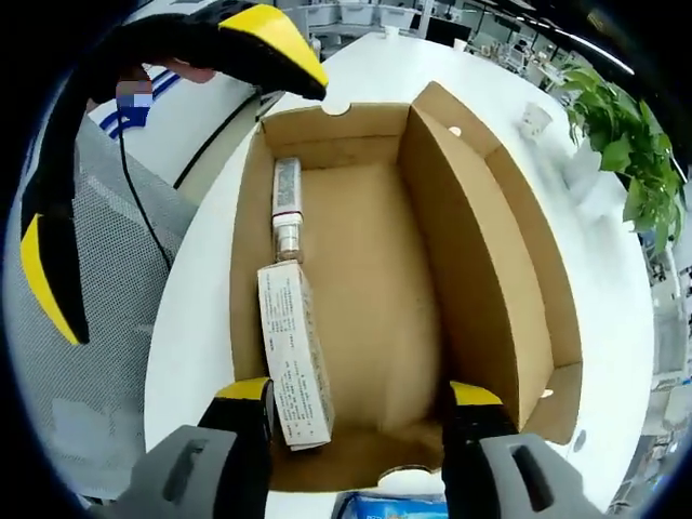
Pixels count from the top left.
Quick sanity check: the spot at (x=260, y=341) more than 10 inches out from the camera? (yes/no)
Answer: no
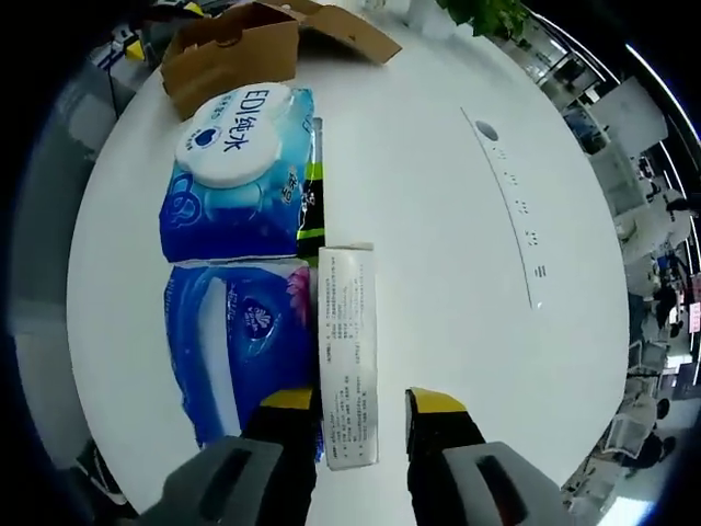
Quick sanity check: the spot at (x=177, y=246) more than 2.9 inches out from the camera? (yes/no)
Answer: yes
